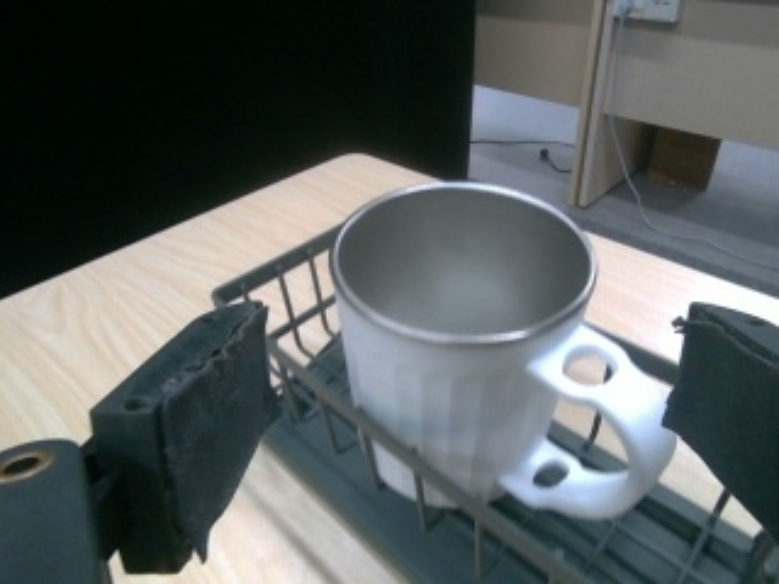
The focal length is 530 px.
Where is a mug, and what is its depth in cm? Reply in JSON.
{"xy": [463, 261], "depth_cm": 21.8}
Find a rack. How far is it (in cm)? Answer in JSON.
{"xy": [454, 541], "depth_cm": 23.0}
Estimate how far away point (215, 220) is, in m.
0.512
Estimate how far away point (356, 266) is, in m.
0.188
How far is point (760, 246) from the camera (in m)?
1.643
